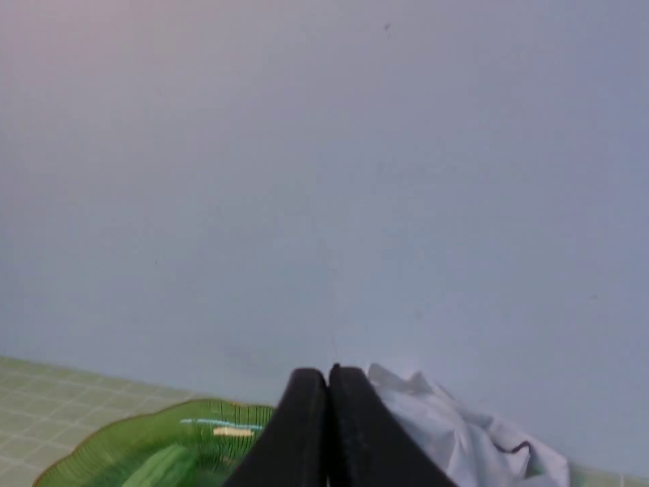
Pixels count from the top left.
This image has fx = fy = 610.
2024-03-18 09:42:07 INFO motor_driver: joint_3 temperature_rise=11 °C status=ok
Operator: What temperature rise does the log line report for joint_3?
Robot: The log line reports a temperature rise of 11 °C for joint_3.
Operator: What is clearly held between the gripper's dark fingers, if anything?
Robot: Nothing that can be seen
Operator: How far does the camera sit from the surface at [576, 316], in centimetres? Answer in JSON.
Robot: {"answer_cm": 48.2}
Operator: What's the z-distance of the wall at pixel [295, 168] from the camera, in centimetres? Answer in JSON.
Robot: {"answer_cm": 50.6}
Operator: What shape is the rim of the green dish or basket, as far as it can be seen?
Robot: The visible part of its rim is curved and rounded.
Operator: I'd like to know the distance between the wall at pixel [295, 168] and the surface at [97, 103]. Report lengths in centimetres. Answer in JSON.
Robot: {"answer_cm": 19.1}
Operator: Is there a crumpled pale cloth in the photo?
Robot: Yes, a crumpled pale cloth lies near the bottom of the photo.
